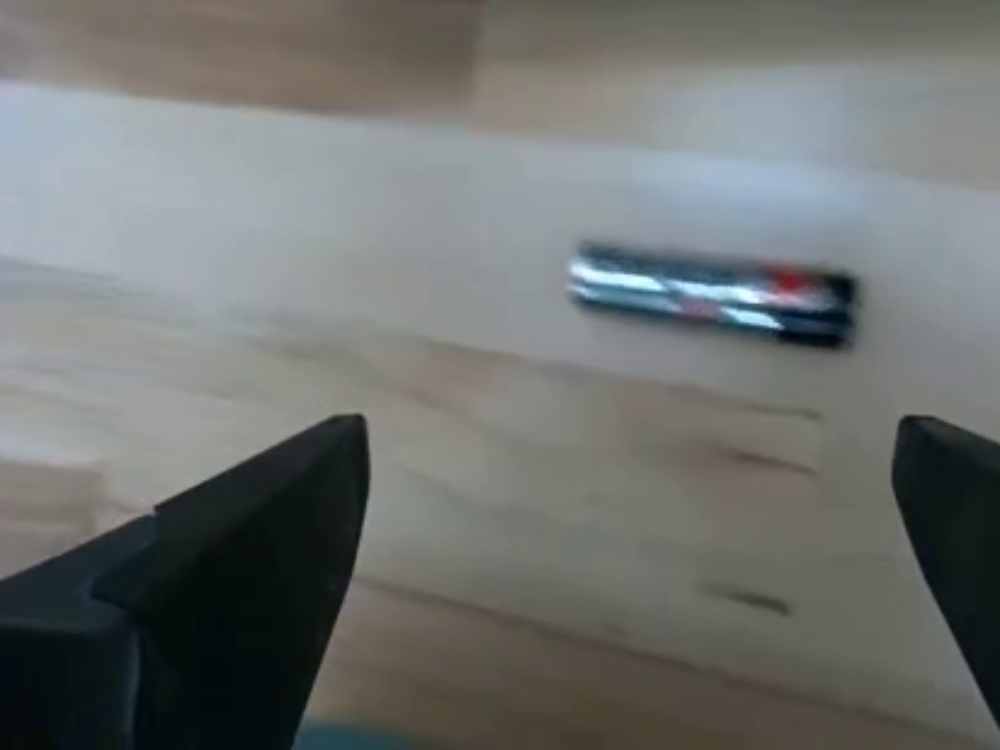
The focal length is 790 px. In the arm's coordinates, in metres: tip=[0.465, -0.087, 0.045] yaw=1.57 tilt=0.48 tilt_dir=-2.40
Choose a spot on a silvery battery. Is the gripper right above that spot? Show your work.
Silvery battery: at (712, 294)
Spot straight below the gripper: (687, 412)
Error right in the image ≈ 0.005 m
Error up in the image ≈ 0.023 m
Image right, in the arm's axes = (cos(yaw), sin(yaw)) = (cos(1.57), sin(1.57)) = (0.001, 1.000)
Image up, in the arm's axes = (-sin(yaw), cos(yaw)) = (-1.000, 0.001)
Move = error right · image right + error up · image up = 0.005 · (0.001, 1.000) + 0.023 · (-1.000, 0.001) = (-0.023, 0.005) m
New position = tip + move = (0.465, -0.087) + (-0.023, 0.005) = (0.442, -0.082) m
Length of the move = √((-0.023)² + 0.005²) = 0.024 m
Lined up (within 0.02 m)? 0.024 ≥ 0.02, so no
